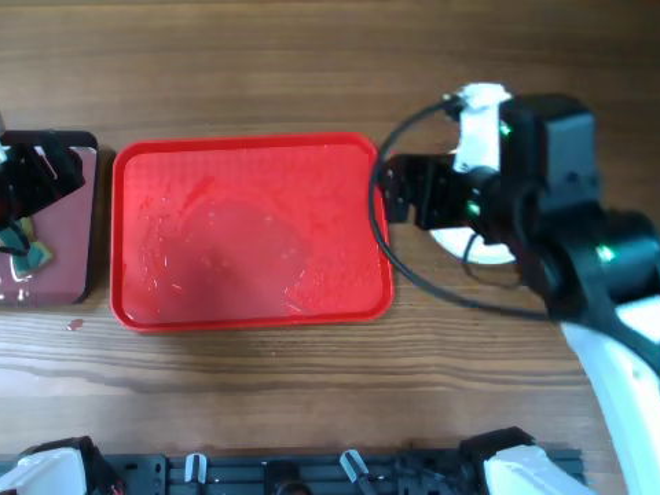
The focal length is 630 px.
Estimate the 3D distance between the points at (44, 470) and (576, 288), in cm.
48.6
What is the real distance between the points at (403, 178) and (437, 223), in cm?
5.4
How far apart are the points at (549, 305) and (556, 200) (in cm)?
7.8
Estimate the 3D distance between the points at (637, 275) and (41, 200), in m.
0.528
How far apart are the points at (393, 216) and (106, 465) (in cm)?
44.4
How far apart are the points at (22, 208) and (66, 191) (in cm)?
4.8
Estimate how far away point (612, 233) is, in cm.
42.4
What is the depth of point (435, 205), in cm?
57.6
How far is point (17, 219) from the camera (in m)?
0.649
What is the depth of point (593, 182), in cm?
46.1
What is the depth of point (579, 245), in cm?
42.1
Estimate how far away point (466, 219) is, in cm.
55.9
